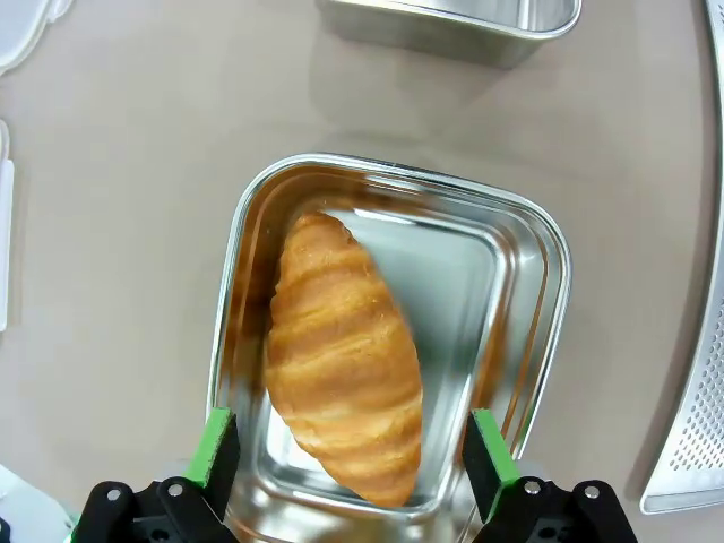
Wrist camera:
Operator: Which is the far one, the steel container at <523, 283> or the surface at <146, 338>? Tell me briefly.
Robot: The surface at <146, 338>, I'd say.
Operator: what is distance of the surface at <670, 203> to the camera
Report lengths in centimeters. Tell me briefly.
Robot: Maybe 18.0 cm.
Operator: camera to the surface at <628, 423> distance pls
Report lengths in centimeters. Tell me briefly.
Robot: Roughly 20.0 cm.
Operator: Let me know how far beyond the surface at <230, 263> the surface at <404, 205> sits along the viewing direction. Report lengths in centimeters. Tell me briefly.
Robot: I'd say 3.8 cm.
